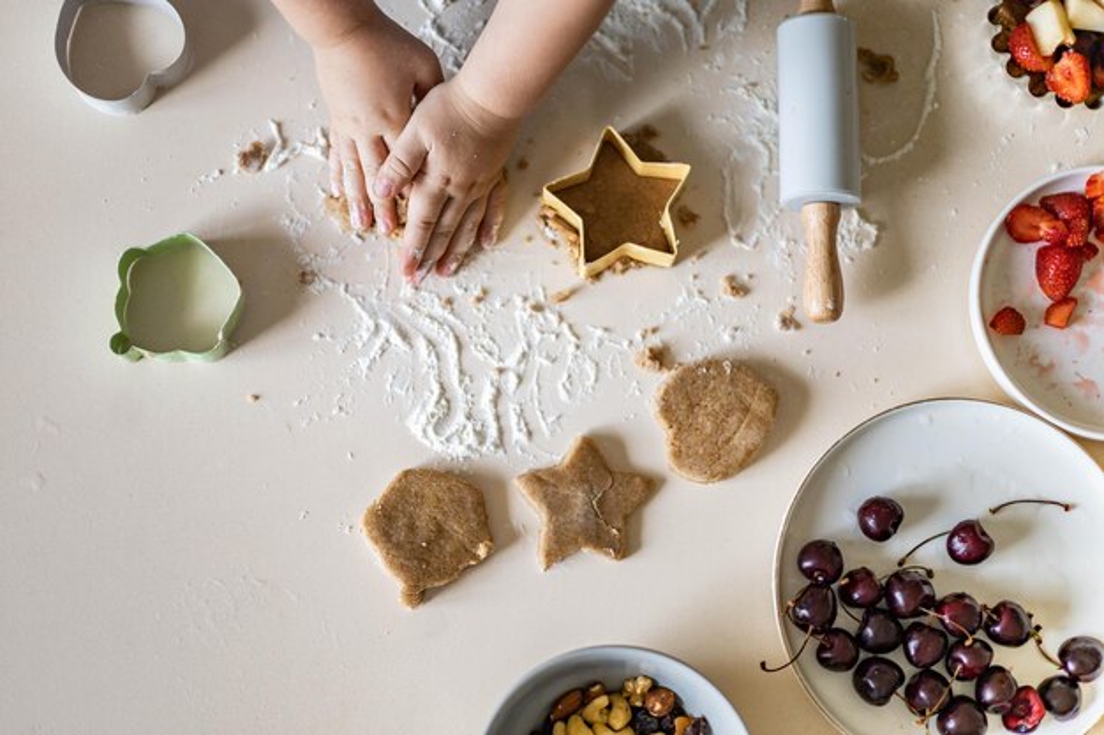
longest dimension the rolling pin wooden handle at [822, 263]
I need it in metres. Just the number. 0.064
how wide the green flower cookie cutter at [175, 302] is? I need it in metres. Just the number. 0.072
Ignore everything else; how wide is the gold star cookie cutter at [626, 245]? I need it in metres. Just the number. 0.069
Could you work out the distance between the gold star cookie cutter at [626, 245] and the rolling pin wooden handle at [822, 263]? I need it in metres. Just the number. 0.103
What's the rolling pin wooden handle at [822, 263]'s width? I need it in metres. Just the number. 0.018
